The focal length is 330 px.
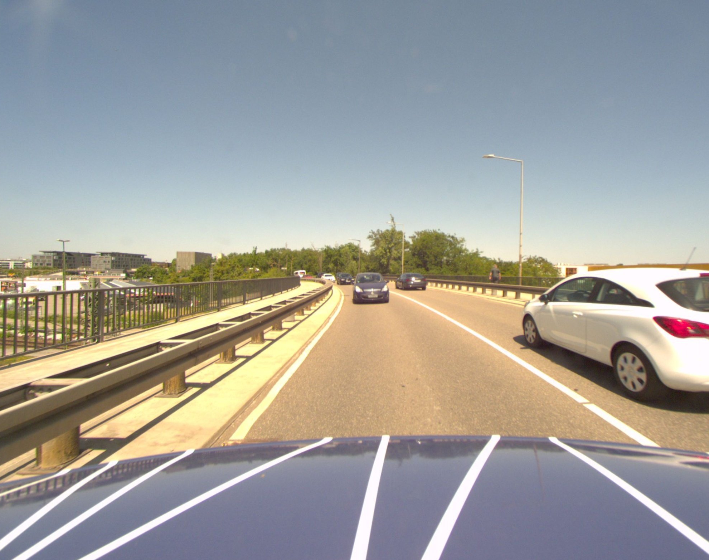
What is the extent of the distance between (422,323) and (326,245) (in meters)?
68.4

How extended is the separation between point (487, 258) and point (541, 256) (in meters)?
11.8

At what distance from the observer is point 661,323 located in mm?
3329

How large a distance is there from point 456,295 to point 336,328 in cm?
1262

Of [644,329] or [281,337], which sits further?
[281,337]

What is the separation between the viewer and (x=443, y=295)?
807 inches

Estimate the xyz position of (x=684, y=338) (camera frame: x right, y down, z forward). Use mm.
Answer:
(3083, 545, 2754)

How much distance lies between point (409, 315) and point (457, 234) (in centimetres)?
4165

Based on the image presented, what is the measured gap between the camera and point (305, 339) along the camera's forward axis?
7854 mm

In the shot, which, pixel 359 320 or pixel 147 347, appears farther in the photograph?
pixel 359 320

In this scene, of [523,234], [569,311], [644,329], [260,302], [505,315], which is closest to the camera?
[644,329]

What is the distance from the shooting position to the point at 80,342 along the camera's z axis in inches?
238

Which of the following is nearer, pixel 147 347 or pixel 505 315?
pixel 147 347

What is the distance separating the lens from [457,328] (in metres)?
8.90

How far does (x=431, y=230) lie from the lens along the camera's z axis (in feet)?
190

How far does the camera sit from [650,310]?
10.7 ft

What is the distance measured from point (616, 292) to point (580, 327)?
71 cm

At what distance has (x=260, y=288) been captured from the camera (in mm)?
15524

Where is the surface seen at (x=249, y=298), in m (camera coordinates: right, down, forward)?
(-4.25, 0.78, 14.03)

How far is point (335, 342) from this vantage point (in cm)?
773

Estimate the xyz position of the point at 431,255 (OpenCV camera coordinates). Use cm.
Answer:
(1175, -367, 4805)

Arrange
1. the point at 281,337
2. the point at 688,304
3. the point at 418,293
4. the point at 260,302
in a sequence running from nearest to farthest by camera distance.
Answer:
the point at 688,304 < the point at 281,337 < the point at 260,302 < the point at 418,293

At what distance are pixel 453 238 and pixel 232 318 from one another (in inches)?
1745
